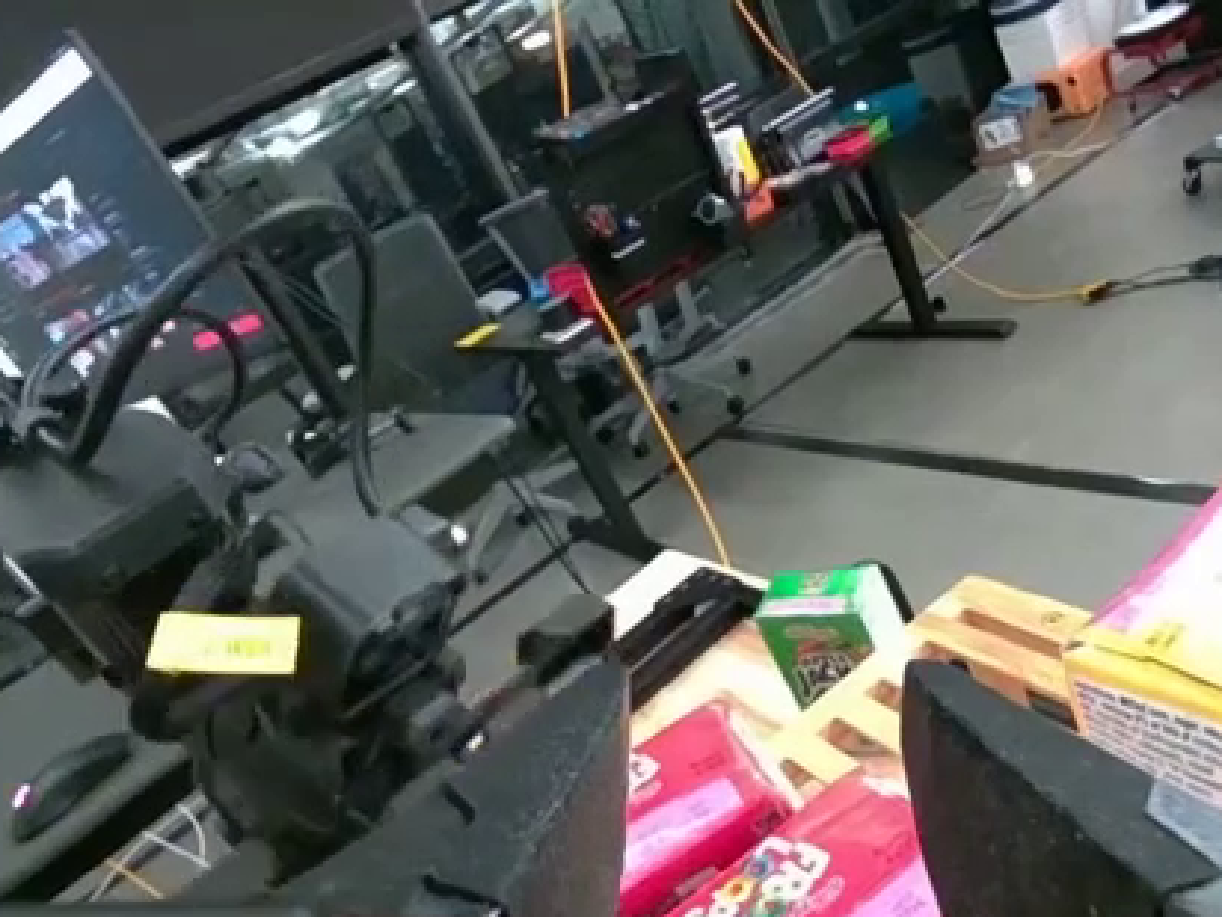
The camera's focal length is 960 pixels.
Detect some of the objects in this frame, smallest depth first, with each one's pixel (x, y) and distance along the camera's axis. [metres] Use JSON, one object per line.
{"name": "small green box", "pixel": [817, 627], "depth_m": 0.567}
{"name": "black computer mouse", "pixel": [72, 776], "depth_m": 0.946}
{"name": "computer monitor", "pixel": [529, 232], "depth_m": 3.192}
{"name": "black office chair", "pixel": [425, 304], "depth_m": 3.272}
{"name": "orange box", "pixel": [1081, 84], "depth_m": 4.748}

